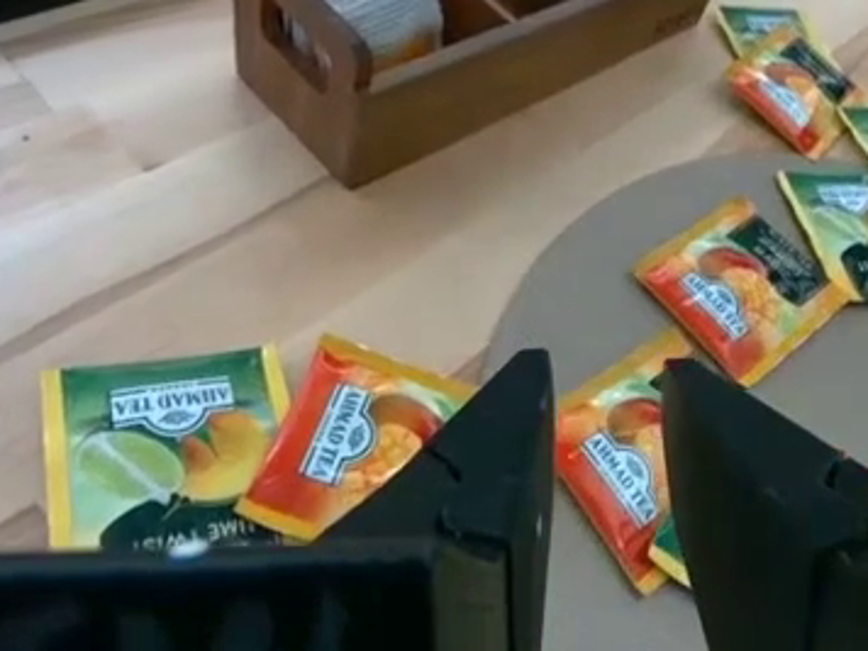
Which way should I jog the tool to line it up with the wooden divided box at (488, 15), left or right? left
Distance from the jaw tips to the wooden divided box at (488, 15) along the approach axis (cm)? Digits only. 25.5
